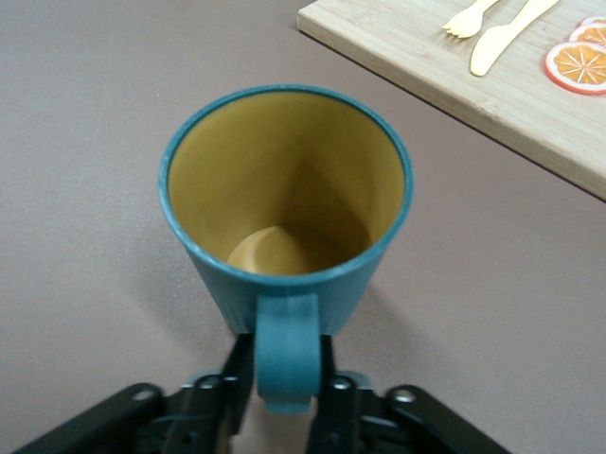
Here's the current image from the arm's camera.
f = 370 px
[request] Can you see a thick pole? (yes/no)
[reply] no
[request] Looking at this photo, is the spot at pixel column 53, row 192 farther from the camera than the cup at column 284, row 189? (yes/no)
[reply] yes
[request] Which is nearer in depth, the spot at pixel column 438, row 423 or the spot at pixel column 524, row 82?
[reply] the spot at pixel column 438, row 423
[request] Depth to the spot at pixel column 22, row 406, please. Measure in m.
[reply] 0.165 metres
